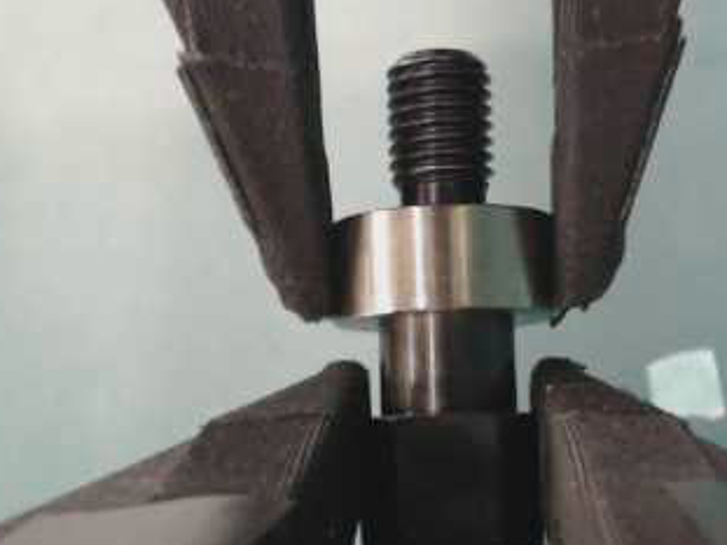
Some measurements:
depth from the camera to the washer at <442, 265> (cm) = 15.7
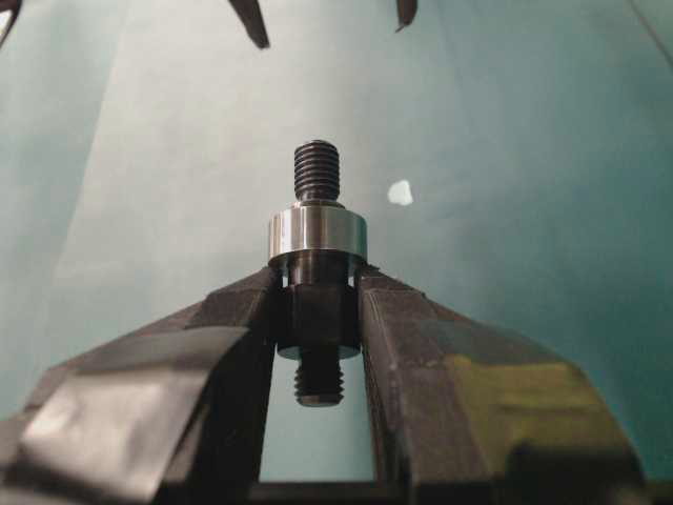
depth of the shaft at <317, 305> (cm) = 15.5
